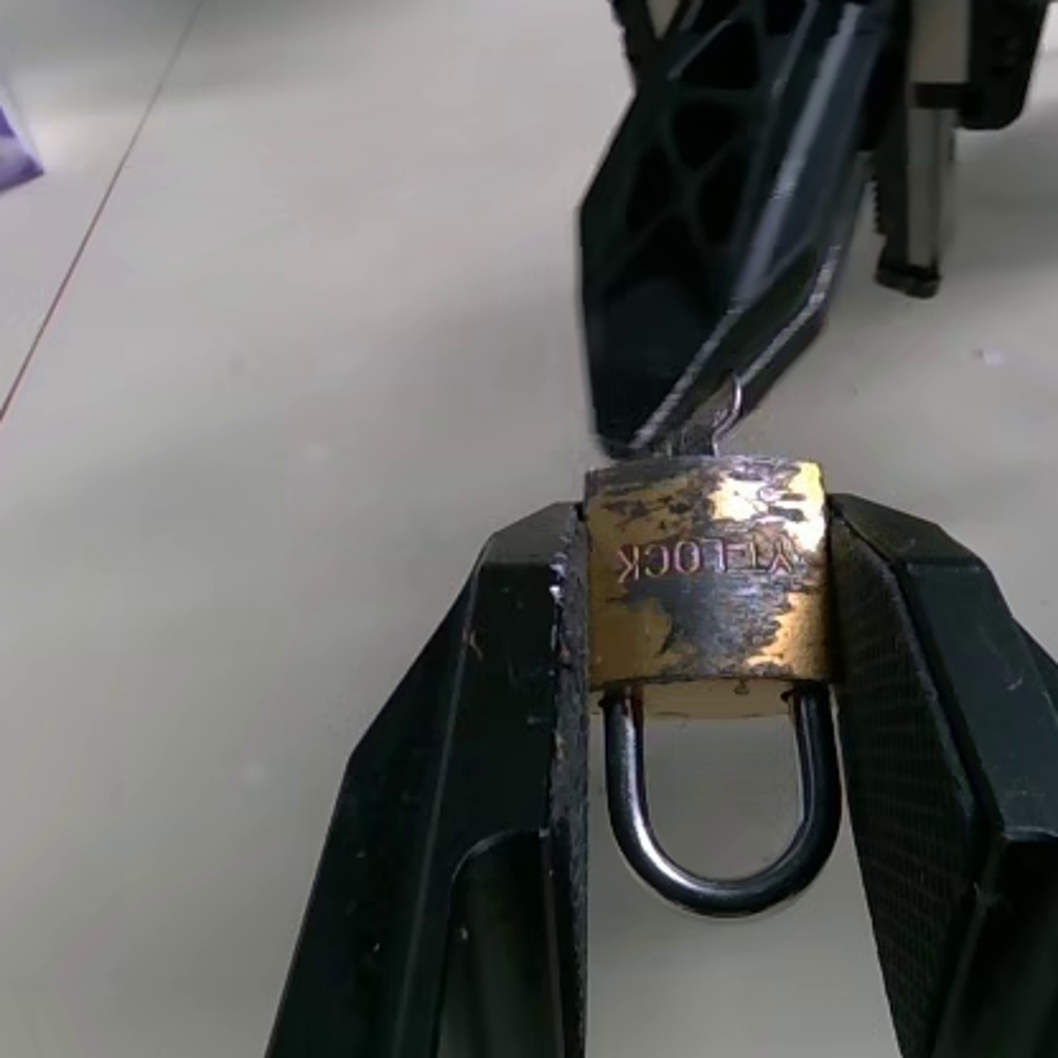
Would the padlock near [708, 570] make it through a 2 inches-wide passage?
yes
